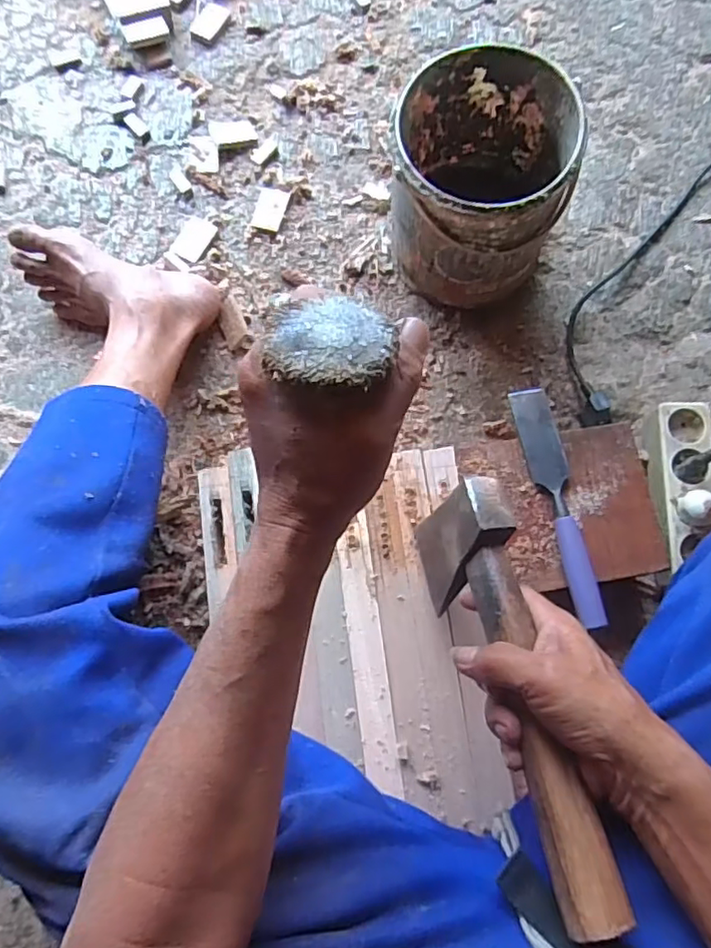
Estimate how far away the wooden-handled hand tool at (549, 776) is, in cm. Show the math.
Opposite edges: (453, 490), (590, 945)
True span across the line of sight: about 31.7 cm
Span in pixels = sqrt((590 - 453)^2 + (945 - 490)^2) = 475 px
Focal length: about 600 px
Distance from the camera = focal length * true span / span in pixels = 600 * 31.7 / 475 = 40.0 cm
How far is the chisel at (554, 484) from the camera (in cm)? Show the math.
Opposite edges: (525, 390), (597, 630)
True span across the line of sight: about 24.3 cm
Span in pixels = sqrt((597 - 525)^2 + (630 - 390)^2) = 251 px
Distance from the camera = focal length * true span / span in pixels = 600 * 24.3 / 251 = 58.1 cm
